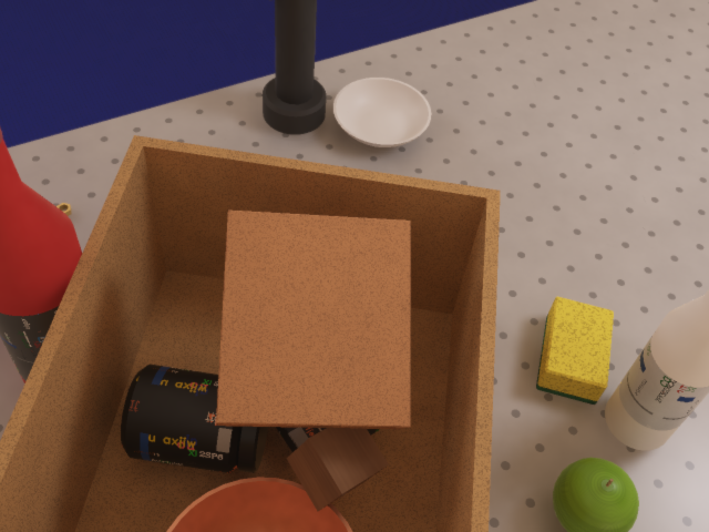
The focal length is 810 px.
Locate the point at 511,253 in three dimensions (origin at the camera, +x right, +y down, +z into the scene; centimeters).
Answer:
(16.2, -1.3, 83.3)

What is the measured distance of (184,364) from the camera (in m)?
0.725

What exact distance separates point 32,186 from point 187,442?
0.374 meters

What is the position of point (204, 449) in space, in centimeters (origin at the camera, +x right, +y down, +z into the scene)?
(-11.4, 13.9, 61.7)

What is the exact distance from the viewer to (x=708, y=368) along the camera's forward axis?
1.957 ft

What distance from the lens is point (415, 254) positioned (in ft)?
2.343

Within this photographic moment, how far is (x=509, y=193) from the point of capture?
0.884m

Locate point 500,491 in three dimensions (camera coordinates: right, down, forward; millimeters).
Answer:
(122, 189, 676)

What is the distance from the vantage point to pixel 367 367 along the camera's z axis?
1.845 feet

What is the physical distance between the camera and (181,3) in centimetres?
246.0

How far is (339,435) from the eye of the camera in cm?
58.1

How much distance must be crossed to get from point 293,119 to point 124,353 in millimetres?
335

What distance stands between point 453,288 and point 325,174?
0.177m

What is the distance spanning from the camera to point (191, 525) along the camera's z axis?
1.962 ft

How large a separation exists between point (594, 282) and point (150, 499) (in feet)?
1.549

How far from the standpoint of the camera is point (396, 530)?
25.49 inches
